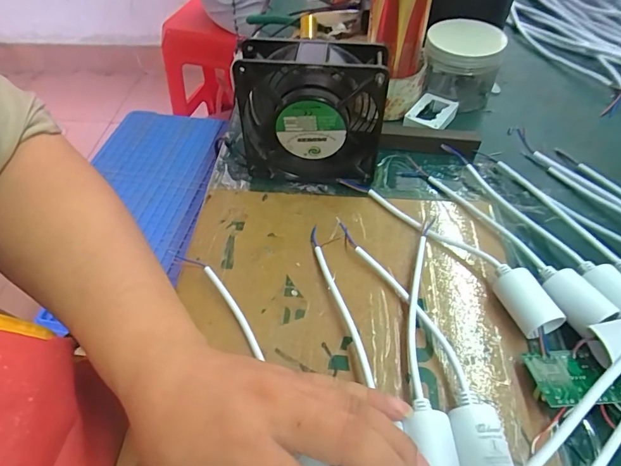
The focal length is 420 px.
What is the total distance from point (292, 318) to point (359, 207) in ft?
0.417

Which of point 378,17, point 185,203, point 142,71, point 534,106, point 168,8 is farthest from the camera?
point 142,71

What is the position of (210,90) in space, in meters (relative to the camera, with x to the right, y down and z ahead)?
(-0.390, -0.554, 1.633)

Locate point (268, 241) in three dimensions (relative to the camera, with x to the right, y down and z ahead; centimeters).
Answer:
(-3.6, 0.7, 35.8)

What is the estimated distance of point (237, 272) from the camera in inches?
13.26

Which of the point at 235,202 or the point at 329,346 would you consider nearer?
the point at 329,346

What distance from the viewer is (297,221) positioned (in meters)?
0.370

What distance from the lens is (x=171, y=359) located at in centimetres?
23.4

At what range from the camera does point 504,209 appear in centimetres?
37.7

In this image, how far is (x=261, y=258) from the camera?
1.138 feet

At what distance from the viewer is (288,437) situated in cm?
19.5

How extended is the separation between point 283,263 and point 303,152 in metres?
0.103

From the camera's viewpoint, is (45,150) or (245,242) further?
(245,242)

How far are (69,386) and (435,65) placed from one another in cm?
43.3

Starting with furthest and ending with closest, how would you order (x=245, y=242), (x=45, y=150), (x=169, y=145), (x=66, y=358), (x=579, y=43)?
(x=169, y=145), (x=579, y=43), (x=245, y=242), (x=45, y=150), (x=66, y=358)

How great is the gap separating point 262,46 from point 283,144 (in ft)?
0.266

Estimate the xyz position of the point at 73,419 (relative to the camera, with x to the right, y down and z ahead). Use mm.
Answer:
(-132, 104, 233)

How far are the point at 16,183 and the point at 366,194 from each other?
0.270m

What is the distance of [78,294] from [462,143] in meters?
0.357

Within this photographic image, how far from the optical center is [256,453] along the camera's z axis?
0.184m

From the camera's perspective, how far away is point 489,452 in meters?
0.225

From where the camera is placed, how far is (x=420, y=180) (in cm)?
40.2

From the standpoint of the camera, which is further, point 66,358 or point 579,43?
point 579,43
